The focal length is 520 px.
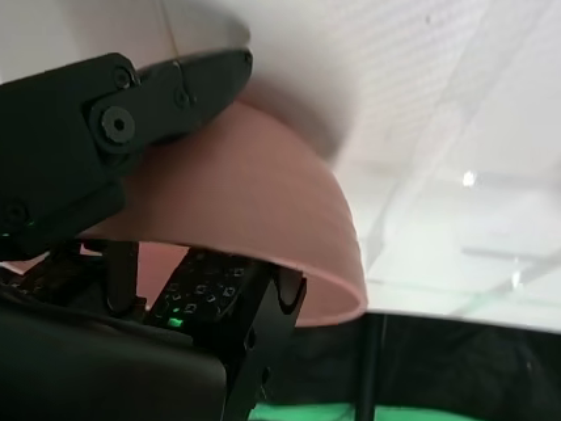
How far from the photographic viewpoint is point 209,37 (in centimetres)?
17.1

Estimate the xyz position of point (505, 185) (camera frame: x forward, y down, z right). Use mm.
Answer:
(236, -11, 98)

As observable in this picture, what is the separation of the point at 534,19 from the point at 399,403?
25.86 inches

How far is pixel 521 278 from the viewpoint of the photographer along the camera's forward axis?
1.152ft

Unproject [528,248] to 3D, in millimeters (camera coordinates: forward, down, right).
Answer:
(303, 22, 140)

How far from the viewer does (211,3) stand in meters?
0.158

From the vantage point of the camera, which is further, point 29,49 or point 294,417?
point 294,417

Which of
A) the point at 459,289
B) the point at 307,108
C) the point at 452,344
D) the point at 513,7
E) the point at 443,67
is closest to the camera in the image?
the point at 513,7

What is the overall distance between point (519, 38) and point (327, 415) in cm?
69.2

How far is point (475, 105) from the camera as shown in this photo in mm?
186

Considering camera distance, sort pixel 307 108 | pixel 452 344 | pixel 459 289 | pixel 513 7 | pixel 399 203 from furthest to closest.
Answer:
pixel 452 344 → pixel 459 289 → pixel 399 203 → pixel 307 108 → pixel 513 7

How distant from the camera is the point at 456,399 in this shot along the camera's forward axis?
0.709 m

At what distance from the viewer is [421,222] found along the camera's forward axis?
0.284 meters

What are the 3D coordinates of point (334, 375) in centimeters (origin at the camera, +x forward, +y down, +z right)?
(72.2, 23.0, 7.5)

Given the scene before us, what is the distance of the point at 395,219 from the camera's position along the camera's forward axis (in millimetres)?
287

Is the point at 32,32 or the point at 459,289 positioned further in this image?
the point at 459,289

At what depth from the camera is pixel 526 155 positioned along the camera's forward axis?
0.212 meters

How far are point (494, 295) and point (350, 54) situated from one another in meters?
0.287

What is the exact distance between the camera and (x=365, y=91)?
0.188 metres

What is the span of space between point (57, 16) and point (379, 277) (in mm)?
283

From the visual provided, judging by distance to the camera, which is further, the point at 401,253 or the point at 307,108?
the point at 401,253
